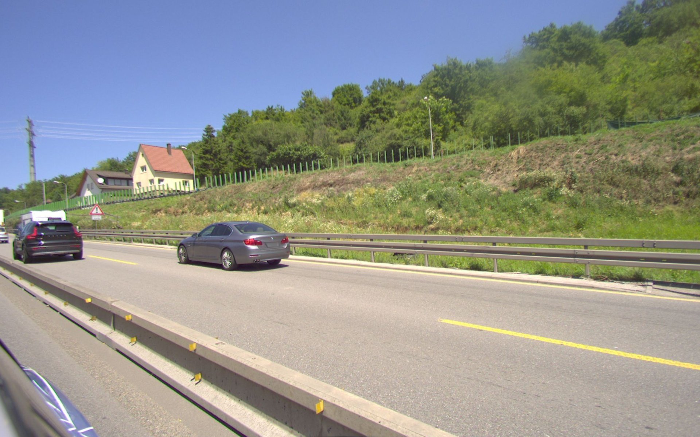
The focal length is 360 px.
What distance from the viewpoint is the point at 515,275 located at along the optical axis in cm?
842

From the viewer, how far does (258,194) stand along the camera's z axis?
99.0ft

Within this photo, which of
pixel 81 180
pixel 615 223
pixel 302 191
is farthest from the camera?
pixel 81 180

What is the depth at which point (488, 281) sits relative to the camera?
813cm

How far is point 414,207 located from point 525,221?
6.17m

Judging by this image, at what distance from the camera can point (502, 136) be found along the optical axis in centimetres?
3643

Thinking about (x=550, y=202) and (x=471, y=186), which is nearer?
(x=550, y=202)

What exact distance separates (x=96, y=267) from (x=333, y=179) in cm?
1888

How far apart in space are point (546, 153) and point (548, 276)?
15.4 m

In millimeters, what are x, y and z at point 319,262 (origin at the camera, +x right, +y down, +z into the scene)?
(-830, 1470, 12088)

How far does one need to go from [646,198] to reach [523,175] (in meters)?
5.22

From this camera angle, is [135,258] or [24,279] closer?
[24,279]

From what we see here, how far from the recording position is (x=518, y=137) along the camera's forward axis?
118ft

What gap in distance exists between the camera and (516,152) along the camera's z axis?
74.0ft

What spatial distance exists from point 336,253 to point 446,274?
208 inches

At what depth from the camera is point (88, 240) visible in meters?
13.7

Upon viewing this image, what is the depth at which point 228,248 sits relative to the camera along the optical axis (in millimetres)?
10767

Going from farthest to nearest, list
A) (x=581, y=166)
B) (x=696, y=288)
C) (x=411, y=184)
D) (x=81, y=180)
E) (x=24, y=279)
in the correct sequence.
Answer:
(x=81, y=180)
(x=411, y=184)
(x=581, y=166)
(x=24, y=279)
(x=696, y=288)

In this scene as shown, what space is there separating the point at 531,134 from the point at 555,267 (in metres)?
27.2

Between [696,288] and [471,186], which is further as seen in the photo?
[471,186]

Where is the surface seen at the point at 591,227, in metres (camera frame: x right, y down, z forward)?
(10.50, 0.40, 15.45)

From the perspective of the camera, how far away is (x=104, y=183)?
247ft

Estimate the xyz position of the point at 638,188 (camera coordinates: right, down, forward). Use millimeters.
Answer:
(13447, -1280, 16664)
